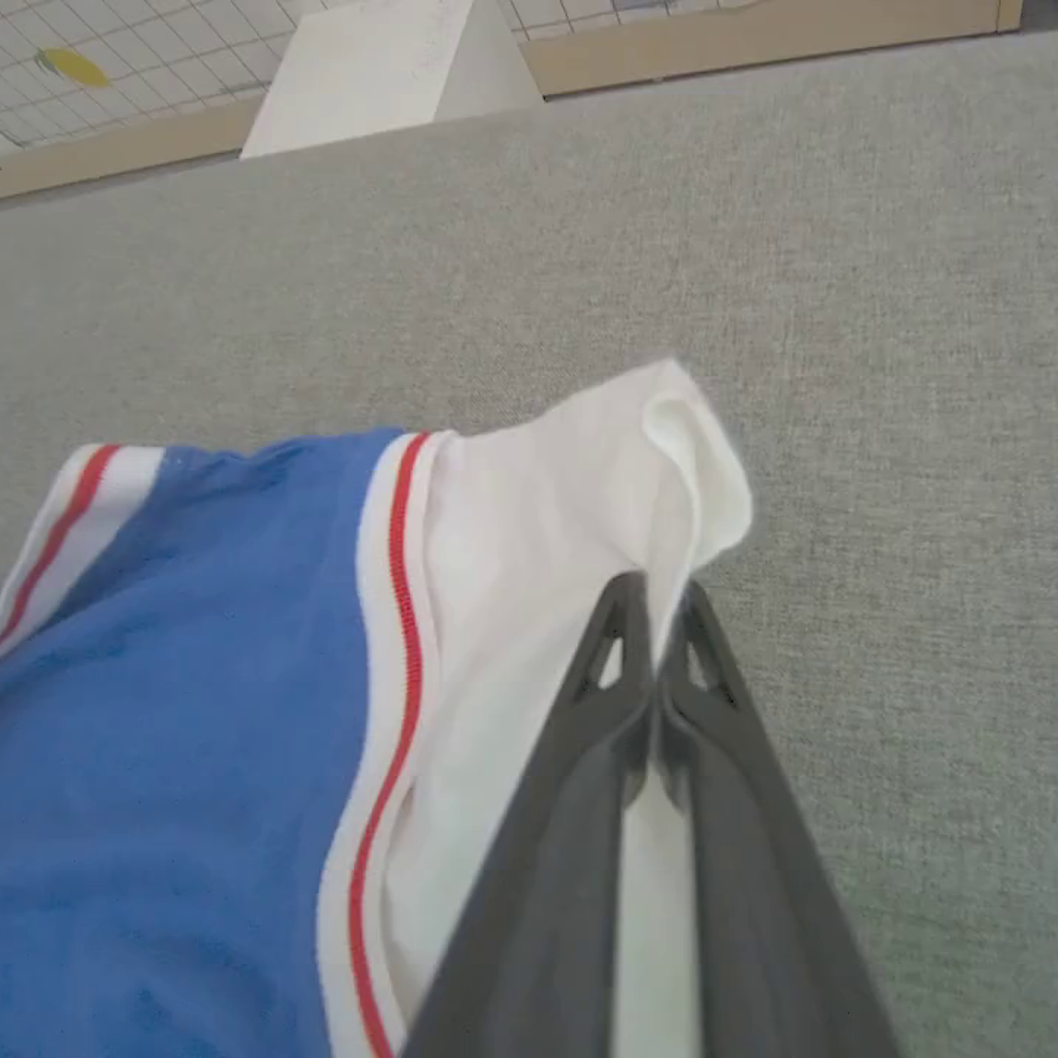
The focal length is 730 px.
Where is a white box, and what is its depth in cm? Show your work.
Pixel: (375, 65)
Edge pixels: (270, 85), (514, 40)
Size in the image = sqrt((514 - 270)^2 + (85 - 40)^2) = 248 px
Actual size: about 25.2 cm
Depth = focal length * actual size / size in the image = 730 * 25.2 / 248 = 74.2 cm
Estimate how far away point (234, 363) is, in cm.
24.1
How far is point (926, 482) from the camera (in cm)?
15.8
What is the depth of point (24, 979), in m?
0.170
